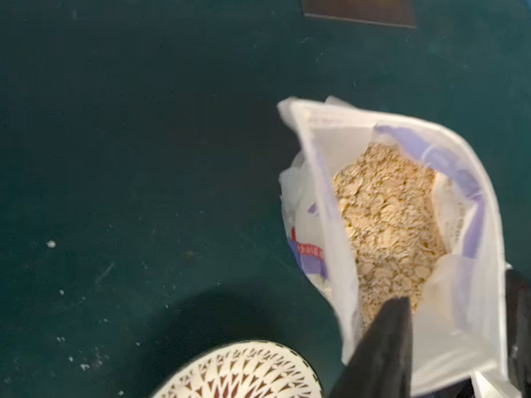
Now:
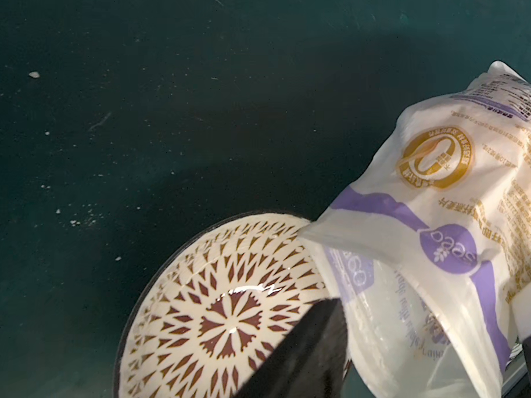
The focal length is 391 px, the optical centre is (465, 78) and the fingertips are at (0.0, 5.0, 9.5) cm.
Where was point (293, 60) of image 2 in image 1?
[275, 178]
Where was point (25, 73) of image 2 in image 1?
[44, 244]
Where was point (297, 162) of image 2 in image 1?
[282, 275]
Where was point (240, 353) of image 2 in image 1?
out of view
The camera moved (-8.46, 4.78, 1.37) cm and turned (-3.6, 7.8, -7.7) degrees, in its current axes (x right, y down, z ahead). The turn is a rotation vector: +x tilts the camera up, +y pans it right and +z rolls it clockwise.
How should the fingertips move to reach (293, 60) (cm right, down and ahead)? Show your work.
Same point in image 1: (275, 178)
Lens distortion: small
Without the rotation = (275, 178) rotated by (3.6, -7.8, 7.7) degrees = (196, 128)
Shift in x = 196 - 293 = -97 px
Pixels from centre = 196 - 465 = -269 px
Depth = (focal length * move right - pixels from centre * move ahead) / shift = (391 * (-8.46) - (-269) * 1.37) / (-97) = (-3307.86 - (-368.53)) / (-97) = -2939.33 / (-97) = 30.3 cm
Right of the camera = (x - centre x) * depth / focal length = (293 - 465) * 30.3 / 391 = -13.3 cm
Down from the camera = (y - centre y) * depth / focal length = (60 - 78) * 30.3 / 391 = -1.4 cm
Offset = (right, down, depth) - fingertips = (-13.3, -1.4, 30.3) - (0.0, 5.0, 9.5) = (-13.3, -6.4, 20.8) cm
Would the fingertips close on that exact spot? no
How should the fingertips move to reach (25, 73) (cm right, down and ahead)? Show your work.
Same point in image 1: (44, 244)
Lens distortion: small
Without the rotation = (44, 244) rotated by (3.6, -7.8, 7.7) degrees = (-101, 173)
Shift in x = -101 - 25 = -126 px
Pixels from centre = -101 - 465 = -566 px
Depth = (focal length * move right - pixels from centre * move ahead) / shift = (391 * (-8.46) - (-566) * 1.37) / (-126) = (-3307.86 - (-775.42)) / (-126) = -2532.44 / (-126) = 20.1 cm
Right of the camera ≈ -22.7 cm
Down from the camera ≈ -0.4 cm
Offset = (right, down, depth) - fingertips = (-22.7, -0.4, 20.1) - (0.0, 5.0, 9.5) = (-22.7, -5.4, 10.6) cm
Would the fingertips close on that exact spot? no
